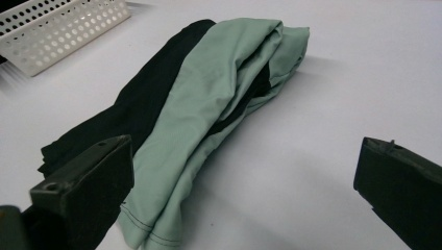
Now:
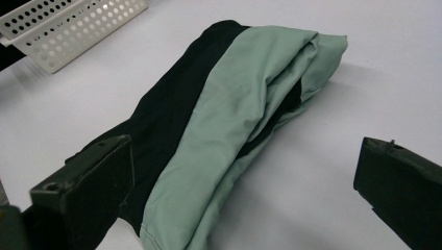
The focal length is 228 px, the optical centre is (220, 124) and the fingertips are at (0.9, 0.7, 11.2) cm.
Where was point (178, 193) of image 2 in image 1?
[153, 165]
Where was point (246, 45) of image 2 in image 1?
[219, 35]
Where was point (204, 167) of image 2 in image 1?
[179, 140]
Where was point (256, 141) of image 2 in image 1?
[229, 119]
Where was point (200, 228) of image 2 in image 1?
[174, 195]
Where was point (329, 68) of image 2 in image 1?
[295, 54]
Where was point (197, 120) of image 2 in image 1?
[173, 101]
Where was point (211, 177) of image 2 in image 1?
[184, 148]
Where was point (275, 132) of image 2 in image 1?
[248, 116]
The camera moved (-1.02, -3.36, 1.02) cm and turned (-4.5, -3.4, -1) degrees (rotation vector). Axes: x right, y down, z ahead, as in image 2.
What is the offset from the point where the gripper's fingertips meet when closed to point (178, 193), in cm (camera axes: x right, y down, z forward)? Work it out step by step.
Match in image 1: (153, 165)
Lens distortion: small
Without the rotation = (153, 165) rotated by (4.5, 3.4, 1) degrees = (168, 145)
Parallax in y = 145 − 193 = -48 px
Pixels from centre = 145 − 124 = 21 px
Depth = (focal length × move down − pixels from centre × move ahead) / parallax = (228 × (-3.36) − 21 × 1.02) / (-48) = (-766.08 − 21.42) / (-48) = -787.5 / (-48) = 16.4 cm
Right of the camera = (x − centre x) × depth / focal length = (178 − 220) × 16.4 / 228 = -3.0 cm
Down from the camera = (y − centre y) × depth / focal length = (193 − 124) × 16.4 / 228 = 5.0 cm
Offset = (right, down, depth) − fingertips = (-3.0, 5.0, 16.4) − (0.9, 0.7, 11.2) = (-3.9, 4.3, 5.2) cm
Would closing now pinch that exact spot? no
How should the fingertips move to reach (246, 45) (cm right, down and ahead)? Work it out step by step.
Match in image 1: (219, 35)
Lens distortion: small
Without the rotation = (219, 35) rotated by (4.5, 3.4, 1) degrees = (235, 14)
Parallax in y = 14 − 45 = -31 px
Pixels from centre = 14 − 124 = -110 px
Depth = (focal length × move down − pixels from centre × move ahead) / parallax = (228 × (-3.36) − (-110) × 1.02) / (-31) = (-766.08 − (-112.2)) / (-31) = -653.88 / (-31) = 21.1 cm
Right of the camera = (x − centre x) × depth / focal length = (246 − 220) × 21.1 / 228 = 2.4 cm
Down from the camera = (y − centre y) × depth / focal length = (45 − 124) × 21.1 / 228 = -7.3 cm
Offset = (right, down, depth) − fingertips = (2.4, -7.3, 21.1) − (0.9, 0.7, 11.2) = (1.5, -8.0, 9.9) cm
Would closing now pinch that exact spot? no
